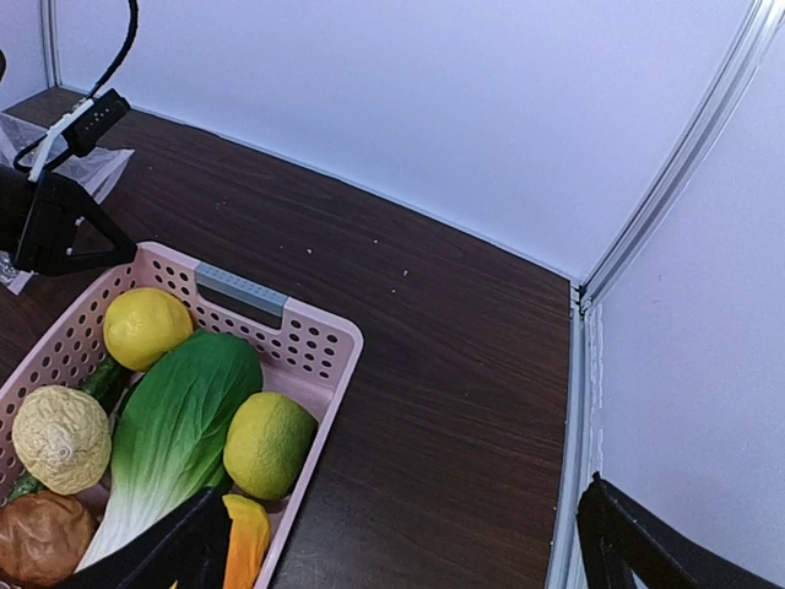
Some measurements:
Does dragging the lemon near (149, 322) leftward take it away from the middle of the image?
Yes.
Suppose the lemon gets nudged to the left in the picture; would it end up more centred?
No.
